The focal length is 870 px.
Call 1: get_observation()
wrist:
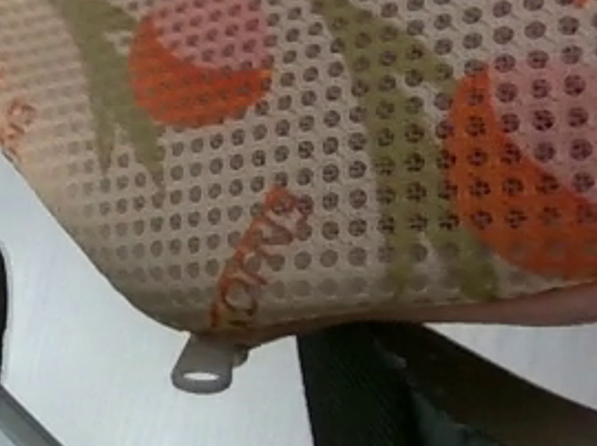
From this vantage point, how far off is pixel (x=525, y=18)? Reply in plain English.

Roughly 11.2 cm.

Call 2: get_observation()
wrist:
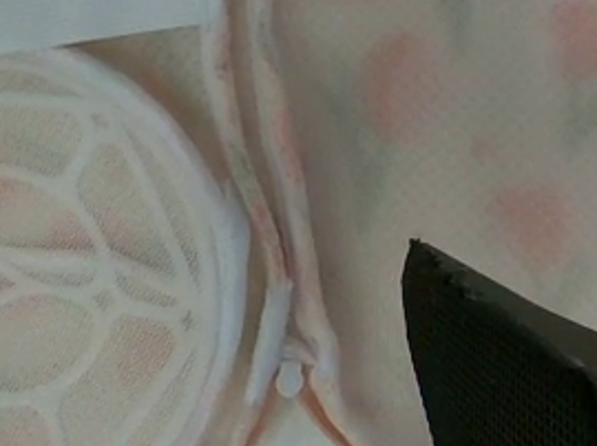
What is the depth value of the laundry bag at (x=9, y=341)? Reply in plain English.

Depth: 26.3 cm.

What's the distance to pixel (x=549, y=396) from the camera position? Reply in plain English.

The depth is 10.2 cm.

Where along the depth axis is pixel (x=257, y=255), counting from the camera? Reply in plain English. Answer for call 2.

23.5 cm or so.

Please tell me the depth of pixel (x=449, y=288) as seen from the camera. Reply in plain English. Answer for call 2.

Roughly 13.3 cm.

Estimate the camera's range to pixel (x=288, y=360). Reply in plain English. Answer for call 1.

Approximately 22.1 cm.

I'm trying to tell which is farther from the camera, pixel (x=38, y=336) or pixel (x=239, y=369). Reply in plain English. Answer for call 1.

That's pixel (x=38, y=336).

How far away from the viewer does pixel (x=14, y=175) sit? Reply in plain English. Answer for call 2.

25.1 cm.

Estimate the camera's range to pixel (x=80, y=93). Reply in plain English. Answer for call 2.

Around 23.2 cm.

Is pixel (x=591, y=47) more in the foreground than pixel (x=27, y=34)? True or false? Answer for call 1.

true

